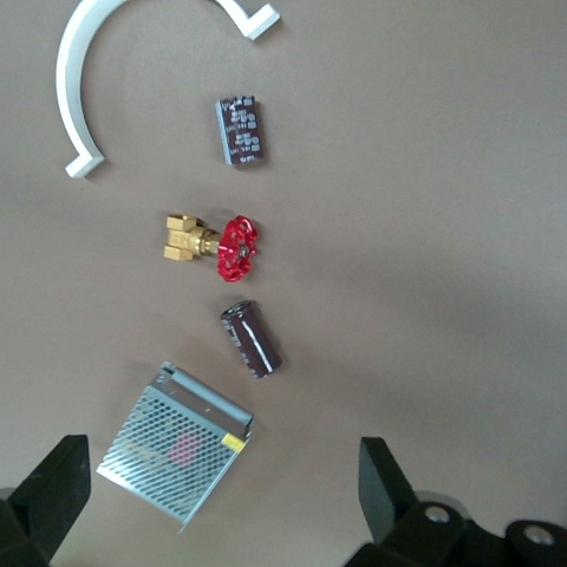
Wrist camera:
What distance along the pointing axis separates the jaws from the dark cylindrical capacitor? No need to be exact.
9 in
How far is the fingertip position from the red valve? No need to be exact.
8 in
